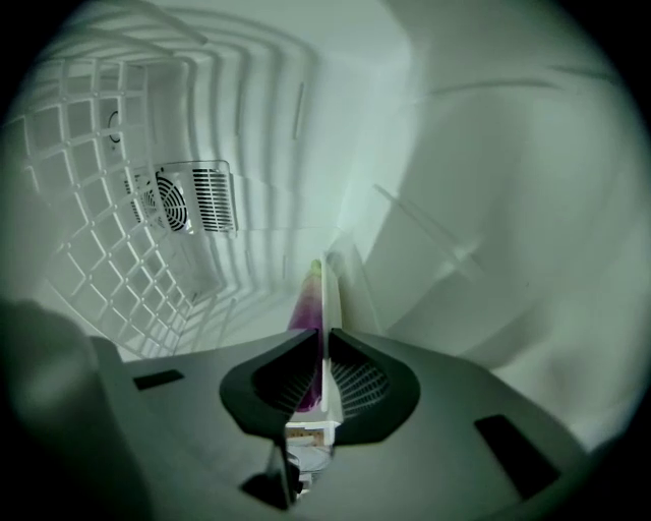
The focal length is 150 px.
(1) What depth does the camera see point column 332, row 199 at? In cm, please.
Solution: approximately 17.2 cm
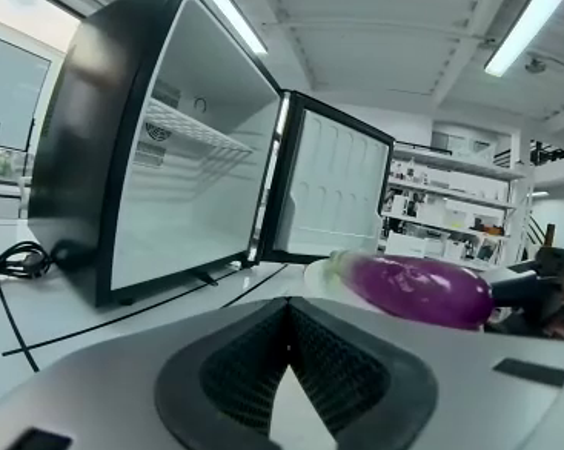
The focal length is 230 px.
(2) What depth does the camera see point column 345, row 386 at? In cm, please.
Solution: approximately 7.8 cm
